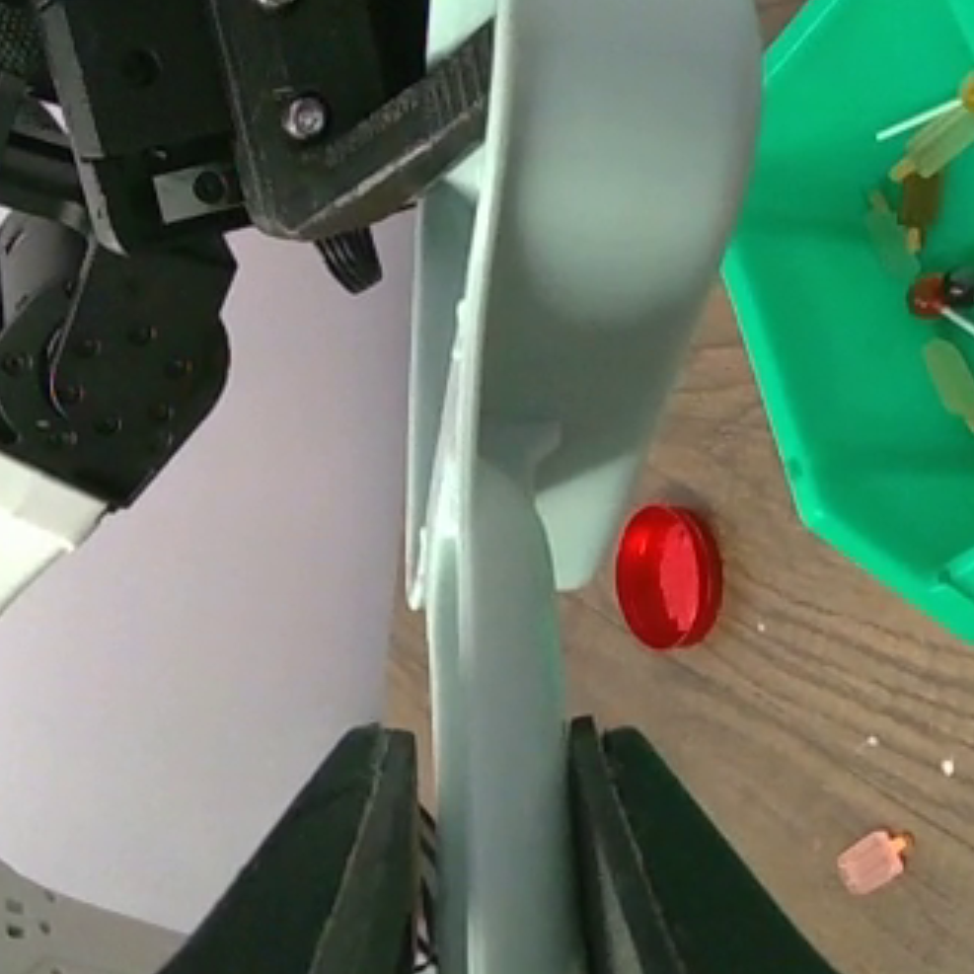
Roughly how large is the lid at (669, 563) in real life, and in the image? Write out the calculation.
Actual size ≈ 6.2 cm
Edge pixels: (669, 507), (669, 649)
Apparent size = 649 - 507 = 142 px
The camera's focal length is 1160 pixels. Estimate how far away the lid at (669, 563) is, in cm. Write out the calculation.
Depth = focal length × actual size / apparent size = 1160 × 6.2 / 142 = 50.6 cm
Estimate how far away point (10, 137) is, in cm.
26.3
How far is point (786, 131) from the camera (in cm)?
38.6
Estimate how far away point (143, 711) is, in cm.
81.0
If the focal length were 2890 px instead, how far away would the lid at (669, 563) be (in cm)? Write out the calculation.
Depth = focal length × actual size / apparent size = 2890 × 6.2 / 142 = 126.2 cm
